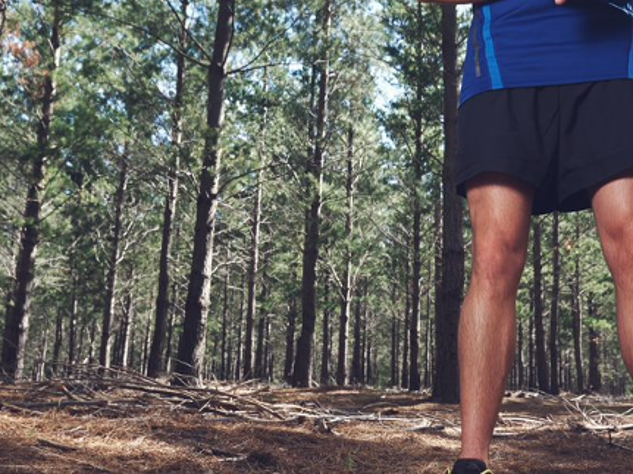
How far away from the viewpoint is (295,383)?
15.0 metres

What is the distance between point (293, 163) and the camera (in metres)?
15.3

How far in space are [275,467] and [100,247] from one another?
701 inches

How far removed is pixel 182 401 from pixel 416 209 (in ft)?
39.1

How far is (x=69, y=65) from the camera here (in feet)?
43.1

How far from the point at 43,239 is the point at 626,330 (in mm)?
15841

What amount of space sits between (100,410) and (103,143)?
9.06 metres

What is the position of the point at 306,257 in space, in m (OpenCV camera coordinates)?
(-0.20, 0.50, 14.72)

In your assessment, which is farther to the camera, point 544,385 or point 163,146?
point 544,385

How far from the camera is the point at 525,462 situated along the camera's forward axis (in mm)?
2908

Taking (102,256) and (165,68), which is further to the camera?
(102,256)

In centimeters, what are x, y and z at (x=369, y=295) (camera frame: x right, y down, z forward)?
(256, 280, 2869)

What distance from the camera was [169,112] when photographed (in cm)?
1066

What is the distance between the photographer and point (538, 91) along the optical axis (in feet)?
6.27

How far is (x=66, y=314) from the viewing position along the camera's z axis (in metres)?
29.3

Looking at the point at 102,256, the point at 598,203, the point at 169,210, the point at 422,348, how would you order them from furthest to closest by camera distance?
the point at 422,348, the point at 102,256, the point at 169,210, the point at 598,203

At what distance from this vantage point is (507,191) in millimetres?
1902

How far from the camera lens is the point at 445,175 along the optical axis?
868 cm

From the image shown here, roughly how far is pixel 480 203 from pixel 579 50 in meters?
0.58

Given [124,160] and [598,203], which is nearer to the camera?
[598,203]

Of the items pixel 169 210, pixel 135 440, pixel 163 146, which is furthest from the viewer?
pixel 169 210

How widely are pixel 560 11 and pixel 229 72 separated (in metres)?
8.63

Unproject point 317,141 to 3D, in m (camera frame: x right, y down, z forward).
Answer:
(0.08, -2.27, 14.69)
